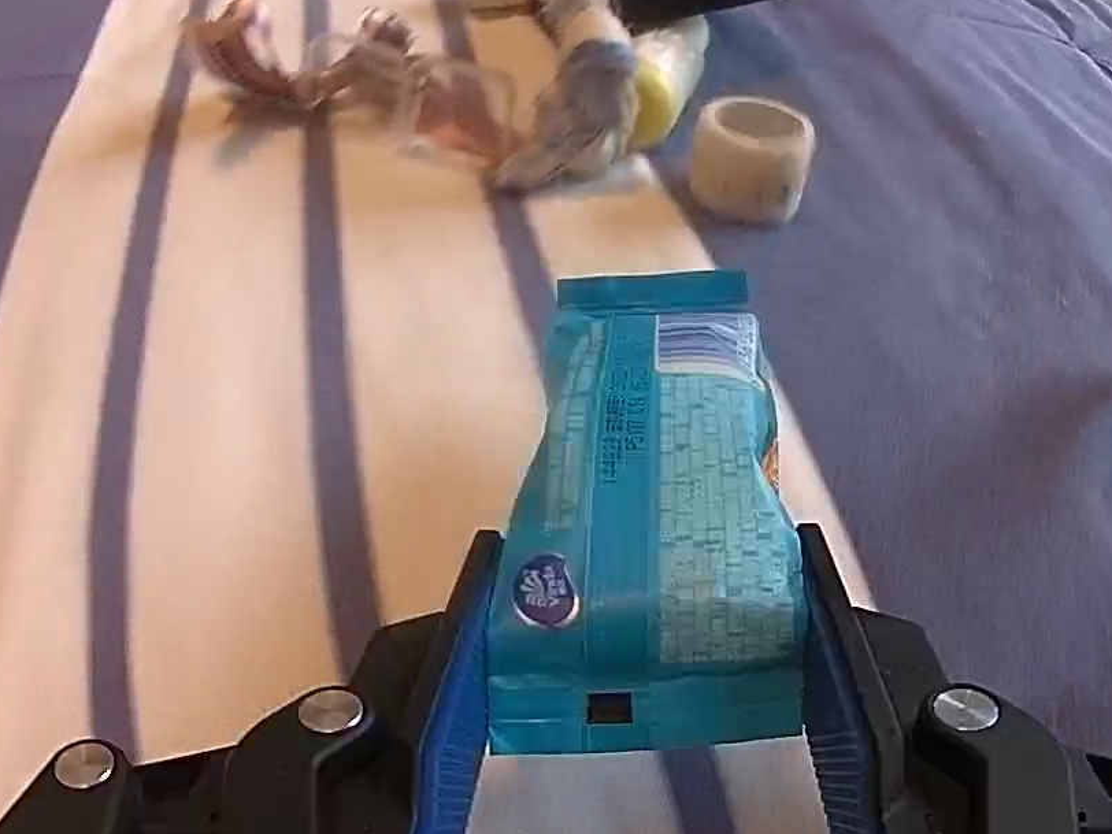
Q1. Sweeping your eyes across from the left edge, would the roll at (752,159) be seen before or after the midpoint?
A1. after

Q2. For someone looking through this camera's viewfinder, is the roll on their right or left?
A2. right

